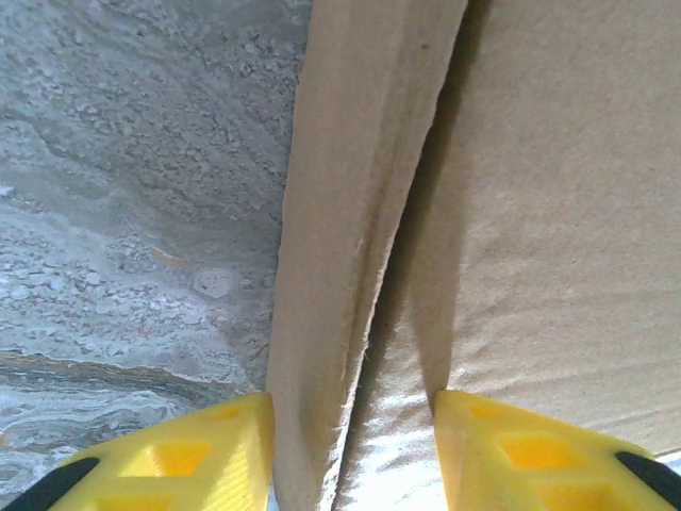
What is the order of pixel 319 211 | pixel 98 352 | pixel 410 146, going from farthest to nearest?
1. pixel 98 352
2. pixel 319 211
3. pixel 410 146

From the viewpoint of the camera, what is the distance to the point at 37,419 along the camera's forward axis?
121mm

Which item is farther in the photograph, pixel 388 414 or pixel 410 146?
pixel 388 414

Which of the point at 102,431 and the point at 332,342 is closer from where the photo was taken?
the point at 332,342

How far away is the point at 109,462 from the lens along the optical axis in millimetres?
62

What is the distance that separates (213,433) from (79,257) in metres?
0.059

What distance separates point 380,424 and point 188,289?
62mm

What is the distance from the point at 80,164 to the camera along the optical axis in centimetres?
8.9

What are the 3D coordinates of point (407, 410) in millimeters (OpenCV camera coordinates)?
(15, 37, 100)

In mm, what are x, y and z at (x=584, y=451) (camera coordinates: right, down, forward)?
(36, 30, 63)

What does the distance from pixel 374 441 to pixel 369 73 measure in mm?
82

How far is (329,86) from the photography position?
0.081 m

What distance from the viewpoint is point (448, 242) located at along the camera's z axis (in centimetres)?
8.0

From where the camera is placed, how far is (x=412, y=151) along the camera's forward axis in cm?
6.7

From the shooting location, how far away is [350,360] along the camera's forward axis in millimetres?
84

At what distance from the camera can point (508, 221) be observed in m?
0.082

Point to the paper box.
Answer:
[532,212]

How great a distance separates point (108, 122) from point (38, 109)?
1.2 cm
